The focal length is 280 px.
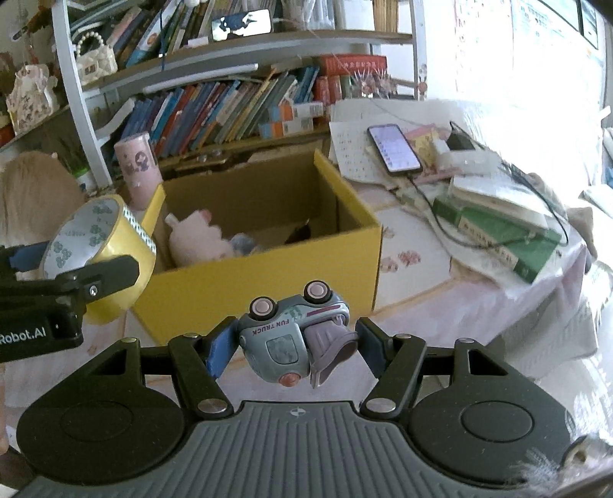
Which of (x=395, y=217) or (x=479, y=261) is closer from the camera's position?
(x=479, y=261)

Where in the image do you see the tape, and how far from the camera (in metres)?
(111, 245), 0.134 metres

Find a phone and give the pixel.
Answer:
(394, 147)

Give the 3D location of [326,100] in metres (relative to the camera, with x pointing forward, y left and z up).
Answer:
(0.735, -0.090, 0.441)

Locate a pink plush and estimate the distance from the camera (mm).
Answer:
(199, 237), 343 mm

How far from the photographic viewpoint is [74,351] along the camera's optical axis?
28.9cm

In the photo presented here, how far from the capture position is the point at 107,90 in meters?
0.579

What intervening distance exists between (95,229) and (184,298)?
0.317 feet

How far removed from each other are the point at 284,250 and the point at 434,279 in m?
0.219

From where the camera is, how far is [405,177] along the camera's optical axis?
20.09 inches

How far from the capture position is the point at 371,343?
10.5 centimetres

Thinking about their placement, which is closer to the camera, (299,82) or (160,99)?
(160,99)

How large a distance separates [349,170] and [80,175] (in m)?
0.745

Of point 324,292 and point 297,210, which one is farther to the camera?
point 297,210

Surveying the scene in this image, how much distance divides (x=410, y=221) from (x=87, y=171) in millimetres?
839

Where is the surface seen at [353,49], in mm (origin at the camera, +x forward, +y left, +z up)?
(820, -208, 731)

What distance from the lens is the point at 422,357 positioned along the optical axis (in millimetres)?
77

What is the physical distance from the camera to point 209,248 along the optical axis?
33.8 centimetres

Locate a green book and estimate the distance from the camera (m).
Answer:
(505,233), 0.340 m

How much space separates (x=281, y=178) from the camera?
0.406 m

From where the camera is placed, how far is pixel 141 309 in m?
0.232

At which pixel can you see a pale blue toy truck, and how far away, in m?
(283, 336), 0.118 m
